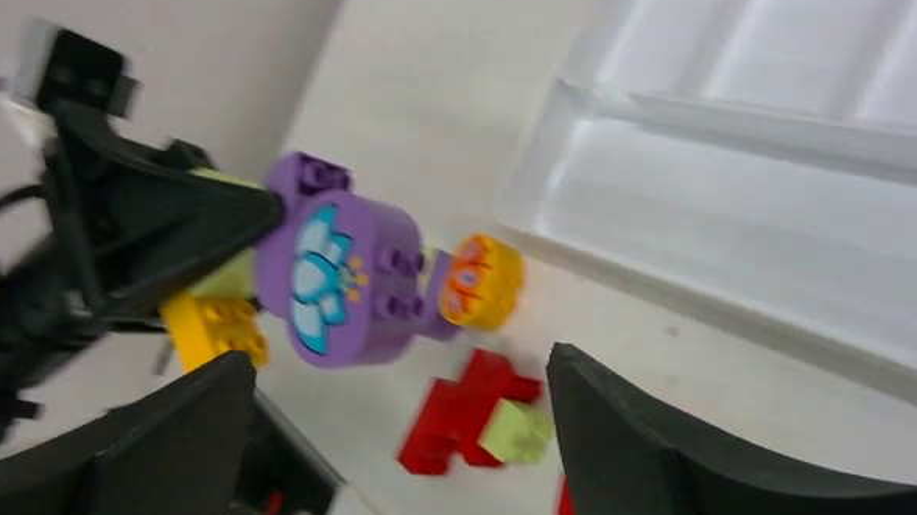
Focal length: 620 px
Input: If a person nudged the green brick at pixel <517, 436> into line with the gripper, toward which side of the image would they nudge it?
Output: Left.
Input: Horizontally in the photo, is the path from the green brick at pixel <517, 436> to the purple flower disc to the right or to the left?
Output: Left.
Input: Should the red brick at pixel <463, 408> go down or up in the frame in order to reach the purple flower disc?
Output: Up.
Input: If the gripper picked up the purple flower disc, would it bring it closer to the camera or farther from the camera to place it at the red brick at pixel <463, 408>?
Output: Farther.
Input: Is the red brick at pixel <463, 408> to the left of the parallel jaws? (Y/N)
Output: N.
